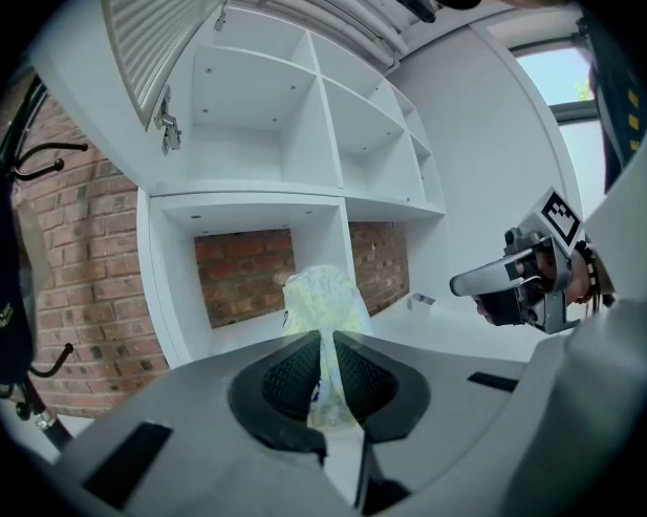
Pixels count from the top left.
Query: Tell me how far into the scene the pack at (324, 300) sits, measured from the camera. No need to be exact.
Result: About 12 centimetres from the camera.
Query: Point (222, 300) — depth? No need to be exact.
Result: It's roughly 42 centimetres from the lens.
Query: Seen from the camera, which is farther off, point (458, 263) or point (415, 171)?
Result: My answer is point (458, 263).
